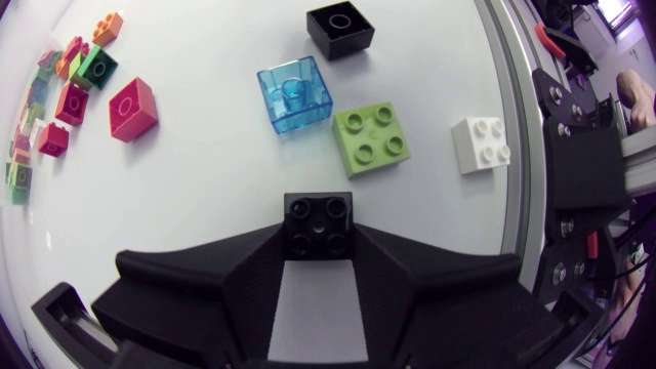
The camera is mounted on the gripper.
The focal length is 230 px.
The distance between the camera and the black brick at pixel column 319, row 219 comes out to 0.103 m.
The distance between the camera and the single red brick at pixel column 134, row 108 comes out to 0.115 m.
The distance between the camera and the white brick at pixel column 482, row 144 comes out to 0.112 m.
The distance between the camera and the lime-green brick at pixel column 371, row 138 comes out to 0.112 m.
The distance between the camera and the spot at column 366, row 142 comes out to 0.108 m.
